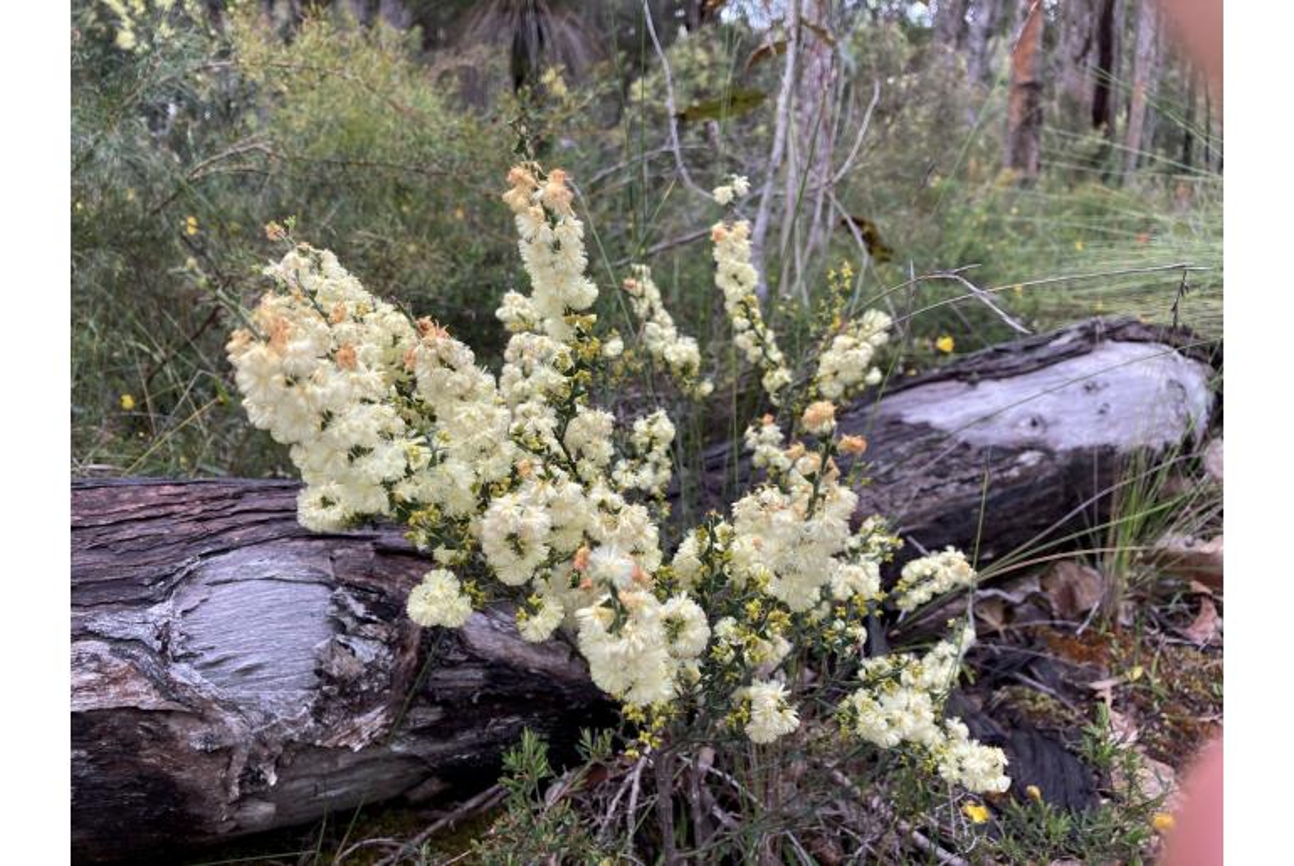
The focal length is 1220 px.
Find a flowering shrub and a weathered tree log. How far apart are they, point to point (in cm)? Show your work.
Flowering shrub: at (605, 493), depth ≈ 50.4 cm
Weathered tree log: at (1015, 436), depth ≈ 84.3 cm
Offset across the image ≈ 27.2 cm
Depth offset = 84.3 - 50.4 = 33.9 cm
Total distance = √(offset across the image² + depth offset²) = √(27.2² + 33.9²) = 43.5 cm
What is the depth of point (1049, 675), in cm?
77.1
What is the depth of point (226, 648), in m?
0.589
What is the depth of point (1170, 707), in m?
0.760
